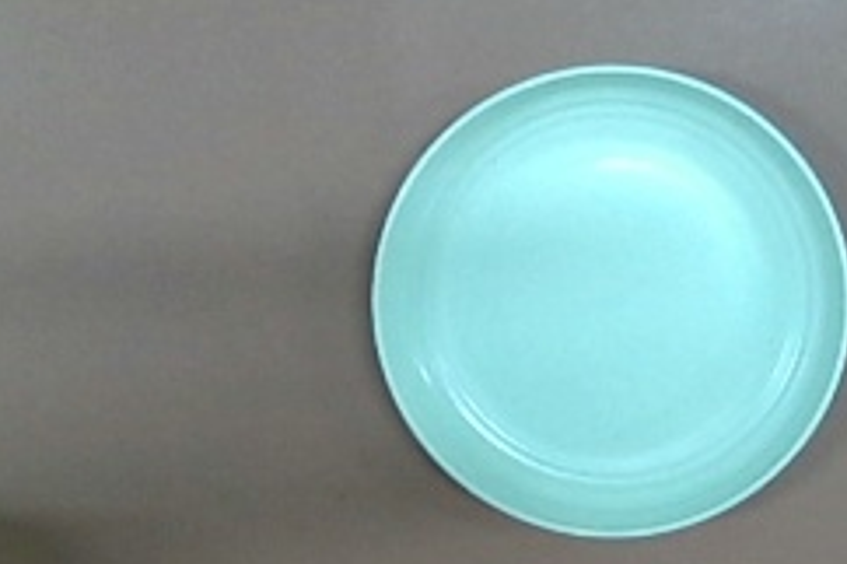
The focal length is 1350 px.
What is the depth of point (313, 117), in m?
0.574
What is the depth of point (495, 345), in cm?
58.0
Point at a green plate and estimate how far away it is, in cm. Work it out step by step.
Pixel: (614, 299)
Opposite edges: (614, 68), (614, 537)
Size in pixels = 537 - 68 = 469 px
Real size ≈ 20.0 cm
Depth = focal length × real size / size in pixels = 1350 × 20.0 / 469 = 57.6 cm
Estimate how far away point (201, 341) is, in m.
0.594
